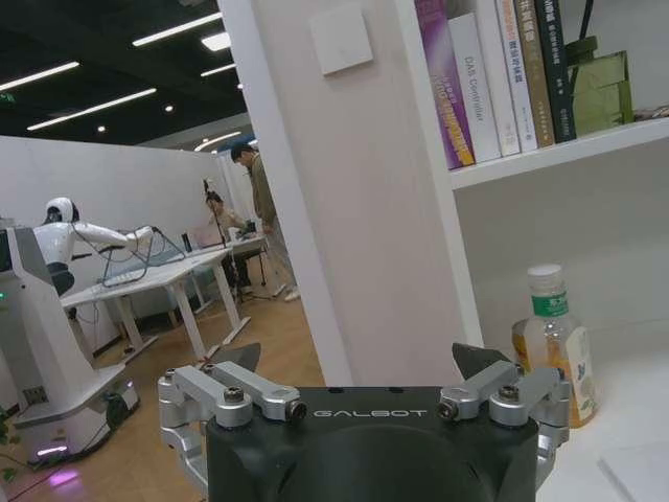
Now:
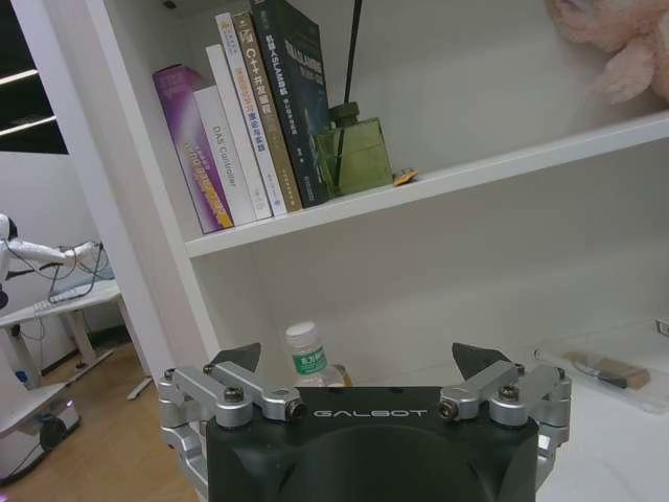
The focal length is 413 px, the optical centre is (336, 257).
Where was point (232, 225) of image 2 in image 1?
[473, 162]
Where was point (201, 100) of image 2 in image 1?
[455, 29]
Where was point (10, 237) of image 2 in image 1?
[74, 220]
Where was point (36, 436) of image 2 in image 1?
[103, 414]
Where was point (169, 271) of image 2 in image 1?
[341, 226]
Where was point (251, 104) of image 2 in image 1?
[513, 31]
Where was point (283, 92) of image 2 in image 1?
[550, 18]
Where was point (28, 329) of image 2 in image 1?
[85, 313]
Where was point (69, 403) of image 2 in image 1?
[129, 383]
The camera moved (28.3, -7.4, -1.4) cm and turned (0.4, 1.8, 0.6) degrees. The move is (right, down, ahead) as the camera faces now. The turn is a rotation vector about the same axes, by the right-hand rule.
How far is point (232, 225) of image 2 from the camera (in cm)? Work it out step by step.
In image 1: (473, 162)
Lens distortion: small
Corrected for the turn = (473, 162) rotated by (-0.4, -1.8, -0.6) degrees = (458, 165)
Disparity in x = 458 − 232 = 226 px
Pixels from centre = 458 − 336 = 122 px
Depth = (focal length × move right − pixels from centre × move ahead) ÷ disparity = (413 × 28.3 − 122 × (-1.4)) ÷ 226 = (11687.9 − (-170.8)) ÷ 226 = 11858.7 ÷ 226 = 52.5 cm
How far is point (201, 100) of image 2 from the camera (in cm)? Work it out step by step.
In image 1: (455, 29)
Lens distortion: small
Corrected for the turn = (455, 29) rotated by (-0.4, -1.8, -0.6) degrees = (438, 33)
Disparity in x = 438 − 201 = 237 px
Pixels from centre = 438 − 336 = 102 px
Depth = (focal length × move right − pixels from centre × move ahead) ÷ disparity = (413 × 28.3 − 102 × (-1.4)) ÷ 237 = (11687.9 − (-142.8)) ÷ 237 = 11830.7 ÷ 237 = 49.9 cm
